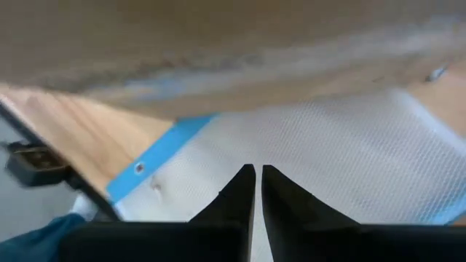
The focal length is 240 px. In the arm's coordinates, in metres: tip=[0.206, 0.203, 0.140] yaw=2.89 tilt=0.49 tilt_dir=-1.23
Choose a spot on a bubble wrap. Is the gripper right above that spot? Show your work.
Bubble wrap: at (361, 146)
Spot straight below the gripper: (284, 155)
Gap right in the image ≈ 0.077 m
Gap up in the image ≈ 0.010 m
Image right, in the arm's axes = (cos(yaw), sin(yaw)) = (cos(2.89), sin(2.89)) = (-0.969, 0.249)
Image up, in the arm's axes = (-sin(yaw), cos(yaw)) = (-0.249, -0.969)
Move = gap right × image right + gap up × image up = 0.077 × (-0.969, 0.249) + 0.010 × (-0.249, -0.969) = (-0.077, 0.009) m
Goal = tip + move = (0.206, 0.203) + (-0.077, 0.009) = (0.129, 0.212) m
Length of the move = √((-0.077)² + 0.009²) = 0.078 m
Lined up (within 0.02 m)? 0.078 ≥ 0.02, so no
